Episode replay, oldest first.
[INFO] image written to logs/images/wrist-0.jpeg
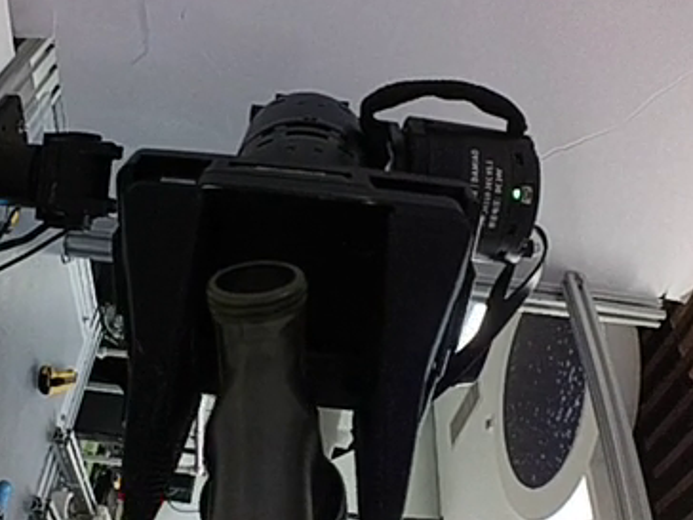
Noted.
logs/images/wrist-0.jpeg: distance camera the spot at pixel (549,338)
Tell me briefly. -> About 135.3 inches.
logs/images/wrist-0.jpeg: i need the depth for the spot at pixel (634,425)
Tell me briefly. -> Maybe 109.1 inches.
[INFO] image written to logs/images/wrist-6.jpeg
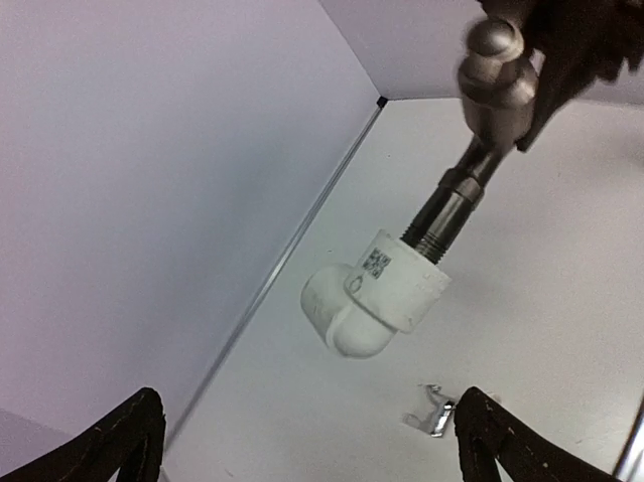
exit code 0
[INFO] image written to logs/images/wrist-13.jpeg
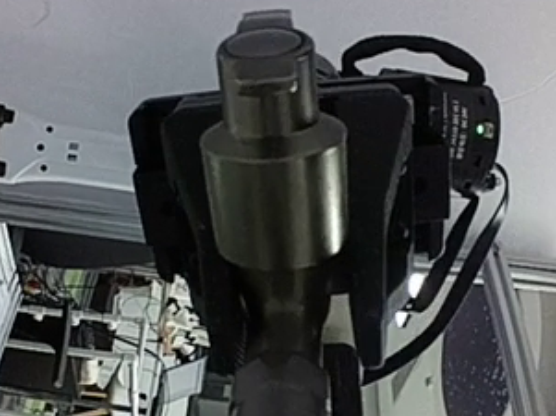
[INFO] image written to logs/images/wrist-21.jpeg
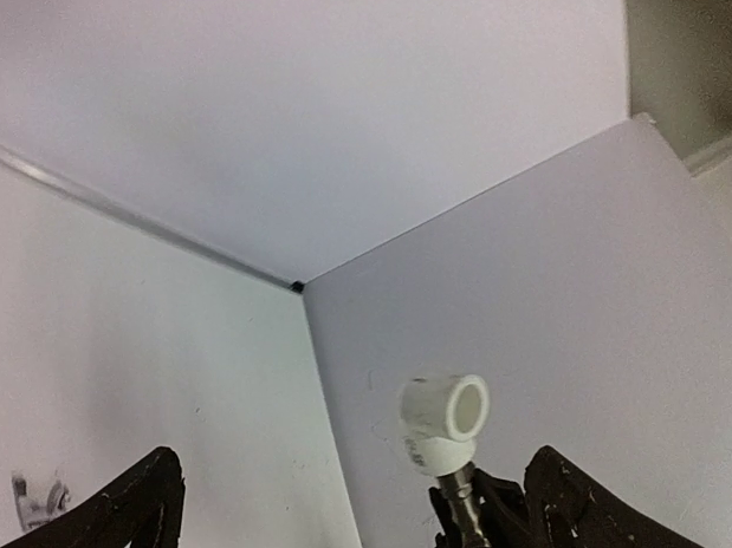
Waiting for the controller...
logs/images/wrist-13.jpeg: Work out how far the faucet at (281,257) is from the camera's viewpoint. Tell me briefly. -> 4.8 inches, roughly.
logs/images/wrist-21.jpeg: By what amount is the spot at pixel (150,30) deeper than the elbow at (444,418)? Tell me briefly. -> I'd say 8.3 inches.
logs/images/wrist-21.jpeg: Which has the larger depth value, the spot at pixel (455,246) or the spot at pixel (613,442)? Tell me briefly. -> The spot at pixel (455,246).
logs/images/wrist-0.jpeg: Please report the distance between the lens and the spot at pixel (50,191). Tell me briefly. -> That's 20.8 inches.
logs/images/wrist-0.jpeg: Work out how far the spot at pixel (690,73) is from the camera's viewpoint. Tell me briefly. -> The depth is 26.5 inches.
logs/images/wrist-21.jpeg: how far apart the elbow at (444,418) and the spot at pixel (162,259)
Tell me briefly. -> About 24.5 inches apart.
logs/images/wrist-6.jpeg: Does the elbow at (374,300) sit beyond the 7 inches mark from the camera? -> No
